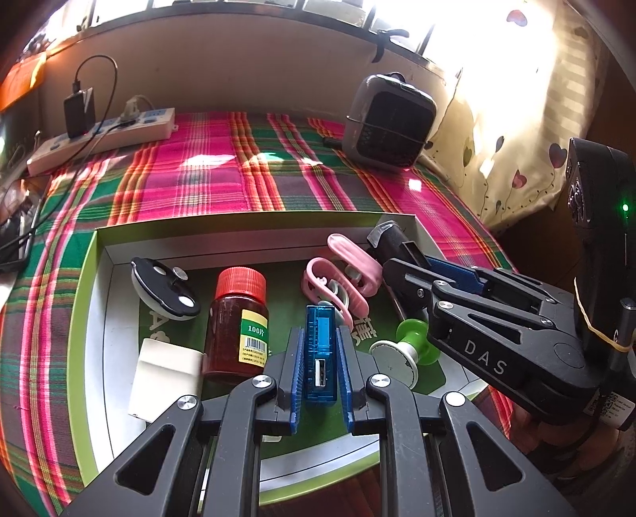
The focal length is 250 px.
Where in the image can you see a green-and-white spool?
[405,350]

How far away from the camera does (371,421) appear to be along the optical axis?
64mm

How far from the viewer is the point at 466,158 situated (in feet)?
1.496

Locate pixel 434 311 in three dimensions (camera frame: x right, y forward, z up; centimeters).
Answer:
(5.1, 9.6, -1.8)

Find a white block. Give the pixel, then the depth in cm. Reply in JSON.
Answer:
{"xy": [164, 377], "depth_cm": 8.6}

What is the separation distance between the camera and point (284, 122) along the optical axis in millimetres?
357

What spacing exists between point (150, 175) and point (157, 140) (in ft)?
0.327

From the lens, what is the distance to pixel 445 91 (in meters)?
0.401

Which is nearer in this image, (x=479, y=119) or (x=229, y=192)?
(x=229, y=192)

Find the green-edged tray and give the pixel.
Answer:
(89, 286)

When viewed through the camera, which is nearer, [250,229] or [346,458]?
[346,458]

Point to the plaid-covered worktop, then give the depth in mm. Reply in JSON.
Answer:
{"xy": [191, 182], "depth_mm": 200}

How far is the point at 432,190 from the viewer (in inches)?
13.80

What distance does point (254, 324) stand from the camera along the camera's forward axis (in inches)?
4.21

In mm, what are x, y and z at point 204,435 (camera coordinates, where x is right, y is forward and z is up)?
(-36, 59, -53)

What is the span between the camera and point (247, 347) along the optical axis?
0.321ft

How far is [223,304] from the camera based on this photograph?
4.21 inches

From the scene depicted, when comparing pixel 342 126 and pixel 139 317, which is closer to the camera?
pixel 139 317

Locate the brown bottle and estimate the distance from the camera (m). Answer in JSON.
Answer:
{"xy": [235, 327], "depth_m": 0.101}

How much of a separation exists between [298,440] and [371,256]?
13.5cm

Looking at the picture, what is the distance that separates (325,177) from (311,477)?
274 mm

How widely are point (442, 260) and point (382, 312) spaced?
0.057 m
